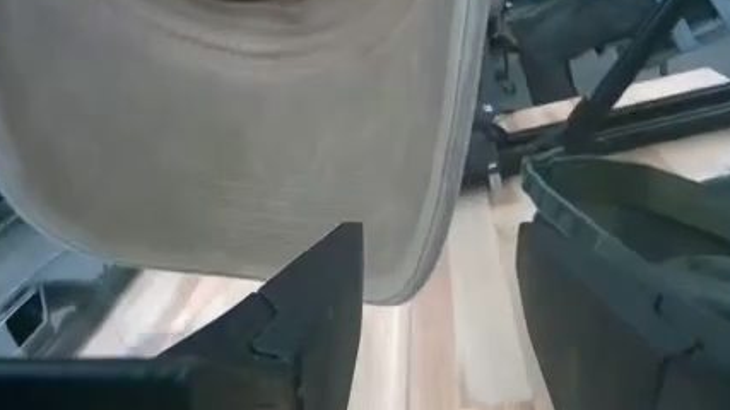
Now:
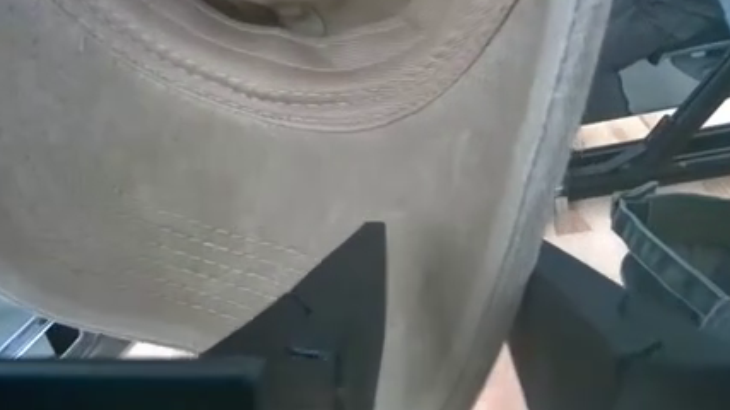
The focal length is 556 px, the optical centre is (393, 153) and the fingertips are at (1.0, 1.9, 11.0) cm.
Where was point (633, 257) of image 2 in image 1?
[539, 212]
